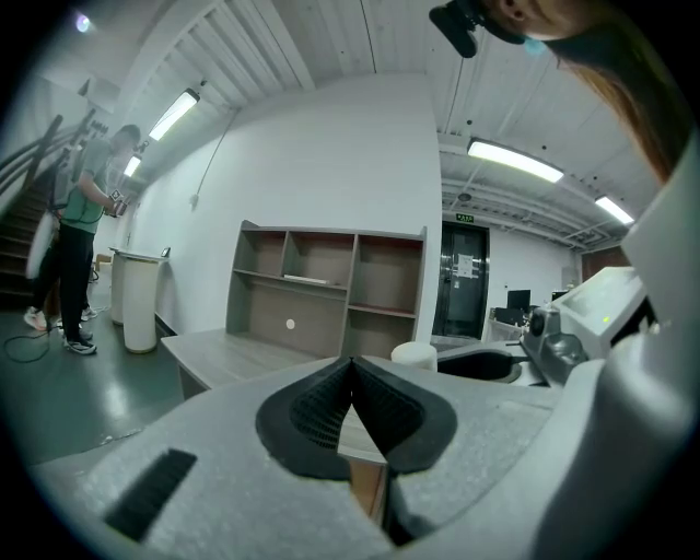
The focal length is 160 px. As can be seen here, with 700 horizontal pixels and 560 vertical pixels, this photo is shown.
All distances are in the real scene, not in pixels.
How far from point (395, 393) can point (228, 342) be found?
83.9 centimetres

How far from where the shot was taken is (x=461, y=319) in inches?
119.06

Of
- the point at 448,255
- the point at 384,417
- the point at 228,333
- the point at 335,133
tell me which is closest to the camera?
the point at 384,417

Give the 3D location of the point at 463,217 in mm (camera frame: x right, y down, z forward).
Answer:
(1939, -1036, 2420)

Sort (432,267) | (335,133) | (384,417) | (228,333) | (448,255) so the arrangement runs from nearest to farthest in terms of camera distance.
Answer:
(384,417) < (432,267) < (228,333) < (335,133) < (448,255)

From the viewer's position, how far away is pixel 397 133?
74.9cm

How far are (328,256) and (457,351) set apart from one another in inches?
26.40

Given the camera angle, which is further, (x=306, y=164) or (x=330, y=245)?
(x=306, y=164)

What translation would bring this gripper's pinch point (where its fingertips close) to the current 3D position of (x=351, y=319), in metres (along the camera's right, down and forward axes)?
(-0.002, 0.127, 0.573)

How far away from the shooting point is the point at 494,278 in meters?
2.85

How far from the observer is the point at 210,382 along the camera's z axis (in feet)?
1.14

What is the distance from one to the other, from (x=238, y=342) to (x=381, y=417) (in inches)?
32.47

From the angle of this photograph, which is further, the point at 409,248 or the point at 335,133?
the point at 335,133

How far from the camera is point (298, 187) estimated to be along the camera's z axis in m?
0.84

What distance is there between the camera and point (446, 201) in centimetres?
271.2

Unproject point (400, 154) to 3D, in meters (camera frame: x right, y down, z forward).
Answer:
(0.268, -0.649, 0.736)

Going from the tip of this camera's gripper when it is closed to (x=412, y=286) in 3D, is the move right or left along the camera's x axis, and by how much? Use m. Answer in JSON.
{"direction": "right", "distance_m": 0.254}

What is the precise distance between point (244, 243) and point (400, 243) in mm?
768

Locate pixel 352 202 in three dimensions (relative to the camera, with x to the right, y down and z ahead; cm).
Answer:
(1.3, -36.5, 76.6)

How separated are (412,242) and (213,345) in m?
0.92

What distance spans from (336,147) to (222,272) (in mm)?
1059

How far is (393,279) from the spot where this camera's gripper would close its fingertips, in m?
0.60

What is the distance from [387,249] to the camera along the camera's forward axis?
0.70 m

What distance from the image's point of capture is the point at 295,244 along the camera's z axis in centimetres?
73.5

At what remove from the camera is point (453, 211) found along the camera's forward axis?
2.71 m

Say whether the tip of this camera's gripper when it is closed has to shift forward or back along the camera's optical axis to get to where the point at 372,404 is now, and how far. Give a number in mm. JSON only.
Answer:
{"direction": "back", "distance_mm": 32}

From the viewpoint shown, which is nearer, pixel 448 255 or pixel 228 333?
pixel 228 333
